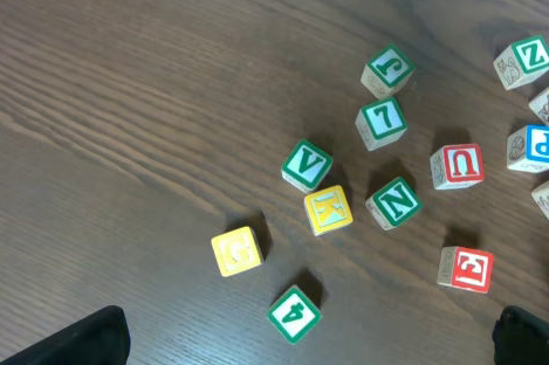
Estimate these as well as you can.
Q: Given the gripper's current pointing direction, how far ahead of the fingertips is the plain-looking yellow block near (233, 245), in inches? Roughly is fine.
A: ~7 inches.
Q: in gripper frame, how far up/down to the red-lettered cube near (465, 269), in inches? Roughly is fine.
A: Down by 4 inches.
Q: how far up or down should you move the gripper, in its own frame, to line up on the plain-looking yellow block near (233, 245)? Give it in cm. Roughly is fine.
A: Down by 9 centimetres.
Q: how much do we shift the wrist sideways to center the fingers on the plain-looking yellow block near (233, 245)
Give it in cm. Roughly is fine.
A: Left by 5 centimetres.
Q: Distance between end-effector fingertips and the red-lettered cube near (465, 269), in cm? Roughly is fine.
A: ~22 centimetres.
